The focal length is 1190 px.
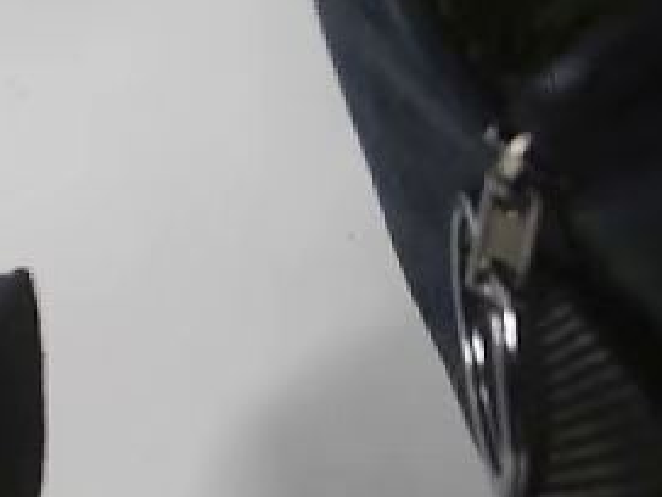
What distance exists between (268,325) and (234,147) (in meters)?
0.036

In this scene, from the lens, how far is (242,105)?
215mm

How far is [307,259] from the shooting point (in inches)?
7.78

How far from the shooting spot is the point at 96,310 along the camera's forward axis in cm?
19.9

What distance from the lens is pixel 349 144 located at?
208 millimetres

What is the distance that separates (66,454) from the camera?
7.40 inches

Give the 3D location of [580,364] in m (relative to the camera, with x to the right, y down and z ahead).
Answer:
(0.021, 0.009, 0.103)

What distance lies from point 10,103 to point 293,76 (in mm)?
55

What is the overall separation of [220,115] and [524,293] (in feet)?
0.355

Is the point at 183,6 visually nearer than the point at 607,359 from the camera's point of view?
No

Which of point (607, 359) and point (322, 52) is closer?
point (607, 359)

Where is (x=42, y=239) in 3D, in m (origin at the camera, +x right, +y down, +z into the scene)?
(-0.050, -0.001, 0.208)

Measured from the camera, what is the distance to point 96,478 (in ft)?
0.608

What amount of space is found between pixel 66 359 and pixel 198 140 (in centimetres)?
4.5

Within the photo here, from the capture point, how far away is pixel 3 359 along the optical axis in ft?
0.336

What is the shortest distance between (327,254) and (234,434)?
0.033m

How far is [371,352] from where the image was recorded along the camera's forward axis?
0.188 meters

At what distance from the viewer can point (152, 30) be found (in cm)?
22.8

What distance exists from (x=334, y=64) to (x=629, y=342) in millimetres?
115

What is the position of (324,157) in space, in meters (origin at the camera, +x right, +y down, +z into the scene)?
(-0.001, -0.016, 0.207)
